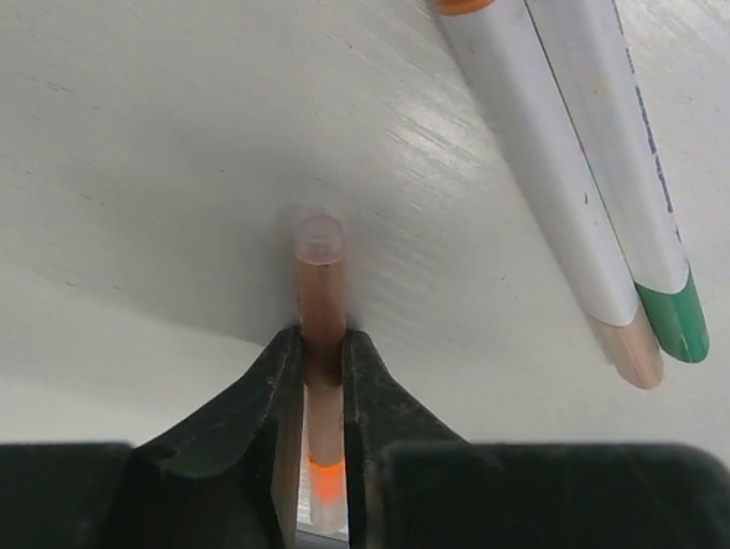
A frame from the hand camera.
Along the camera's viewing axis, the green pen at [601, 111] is 11 cm out.
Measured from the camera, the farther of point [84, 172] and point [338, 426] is point [338, 426].
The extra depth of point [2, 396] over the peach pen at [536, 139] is 4 cm.
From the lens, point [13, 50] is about 10 cm away.
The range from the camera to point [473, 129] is 11 cm.
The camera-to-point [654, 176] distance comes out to 12 cm.
